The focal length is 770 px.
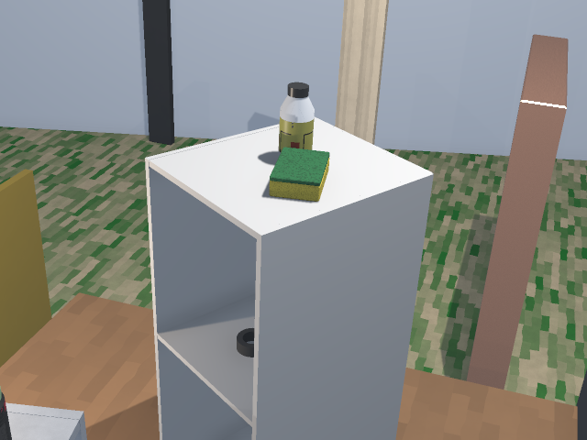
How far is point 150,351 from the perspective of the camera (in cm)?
170.3

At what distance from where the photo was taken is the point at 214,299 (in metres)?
1.30

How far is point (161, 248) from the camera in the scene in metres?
1.18

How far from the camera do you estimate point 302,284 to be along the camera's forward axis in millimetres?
1012

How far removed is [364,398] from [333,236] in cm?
34.6

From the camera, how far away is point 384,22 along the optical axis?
237.8cm

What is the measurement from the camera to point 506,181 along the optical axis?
1.89 meters

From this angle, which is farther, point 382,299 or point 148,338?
point 148,338

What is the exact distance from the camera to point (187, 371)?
1328 millimetres

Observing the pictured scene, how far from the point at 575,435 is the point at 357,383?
0.59m

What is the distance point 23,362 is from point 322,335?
848 mm

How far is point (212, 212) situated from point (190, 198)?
0.175ft

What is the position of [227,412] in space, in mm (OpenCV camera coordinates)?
(-122, 361, 1443)

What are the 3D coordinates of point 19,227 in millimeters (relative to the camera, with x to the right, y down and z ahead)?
(-620, 18, 1775)

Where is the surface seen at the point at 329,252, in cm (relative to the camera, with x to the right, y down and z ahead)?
(4.8, 4.3, 102.2)

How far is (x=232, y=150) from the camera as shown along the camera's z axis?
1.15 m

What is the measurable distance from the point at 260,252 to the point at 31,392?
86.0 cm

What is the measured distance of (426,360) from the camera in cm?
266.4

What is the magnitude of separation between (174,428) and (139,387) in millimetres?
259

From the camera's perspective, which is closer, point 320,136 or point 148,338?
point 320,136
